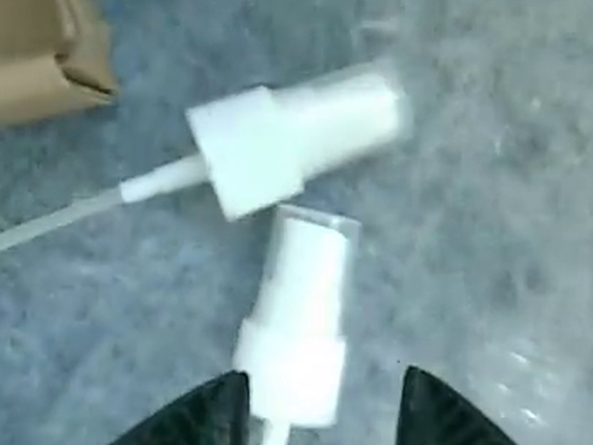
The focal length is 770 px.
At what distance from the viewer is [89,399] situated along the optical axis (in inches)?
6.50

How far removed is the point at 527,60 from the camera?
16.5 centimetres

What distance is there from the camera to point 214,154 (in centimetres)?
14.3

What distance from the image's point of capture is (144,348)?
165 mm

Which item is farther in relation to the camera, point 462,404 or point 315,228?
point 315,228

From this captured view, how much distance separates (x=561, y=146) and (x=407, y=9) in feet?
0.145

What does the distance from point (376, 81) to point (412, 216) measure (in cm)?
3.1

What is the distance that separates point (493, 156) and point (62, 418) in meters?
0.108

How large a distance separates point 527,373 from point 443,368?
19mm

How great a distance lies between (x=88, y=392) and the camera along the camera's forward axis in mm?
165

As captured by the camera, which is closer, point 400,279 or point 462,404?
point 462,404

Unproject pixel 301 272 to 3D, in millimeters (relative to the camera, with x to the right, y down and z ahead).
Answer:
(1, 10, 152)

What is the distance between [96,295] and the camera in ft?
0.538

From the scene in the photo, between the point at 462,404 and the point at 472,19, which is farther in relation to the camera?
the point at 472,19

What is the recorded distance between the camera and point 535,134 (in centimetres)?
16.6

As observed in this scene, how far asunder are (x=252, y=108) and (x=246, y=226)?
29 mm

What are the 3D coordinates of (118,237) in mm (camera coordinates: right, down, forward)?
(-38, 3, 164)

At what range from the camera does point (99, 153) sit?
0.534ft

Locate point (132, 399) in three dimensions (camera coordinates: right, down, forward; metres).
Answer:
(-0.035, 0.038, 0.165)

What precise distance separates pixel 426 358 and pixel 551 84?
65 millimetres

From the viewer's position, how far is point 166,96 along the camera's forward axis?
16.3 cm
